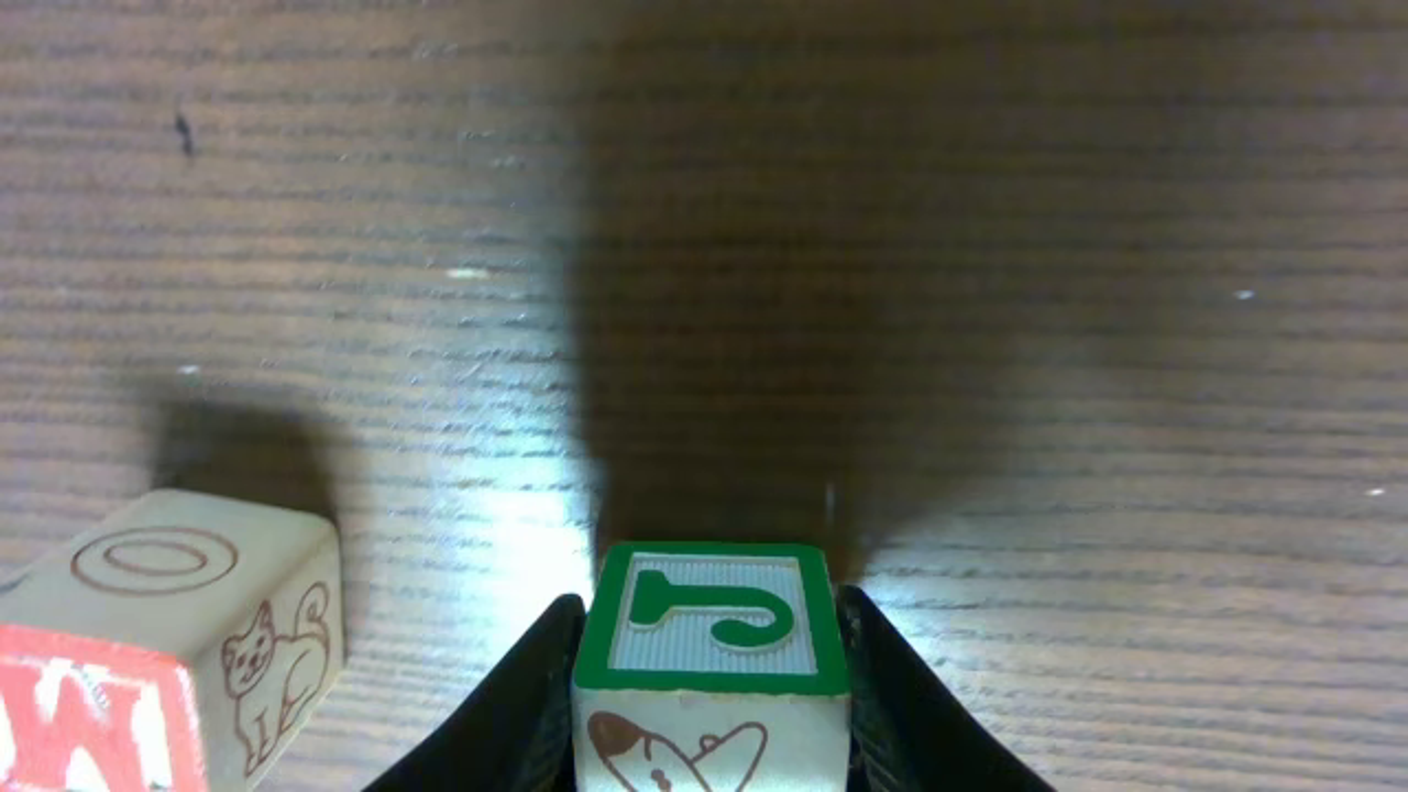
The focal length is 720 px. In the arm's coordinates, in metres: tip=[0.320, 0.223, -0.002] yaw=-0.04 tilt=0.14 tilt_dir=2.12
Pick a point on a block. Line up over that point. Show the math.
Block: at (711, 683)
Going straight down, the gripper lands at: (695, 655)
Error right in the picture ~ 0.004 m
Error up in the picture ~ 0.011 m (measured parallel to the ground, though from here the point appears below the landing spot)
Picture right, in the arm's axes = (cos(yaw), sin(yaw)) = (cos(-0.04), sin(-0.04)) = (0.999, -0.040)
Picture up, in the arm's axes = (-sin(yaw), cos(yaw)) = (0.040, 0.999)
Move = error right * picture right + error up * picture up = 0.004 * (0.999, -0.040) + 0.011 * (0.040, 0.999) = (0.004, 0.011) m
New position = tip + move = (0.320, 0.223) + (0.004, 0.011) = (0.324, 0.234) m
Distance to move = sqrt(0.004**2 + 0.011**2) = 0.012 m
Lined up already (within 0.02 m)? 0.012 < 0.02, so yes
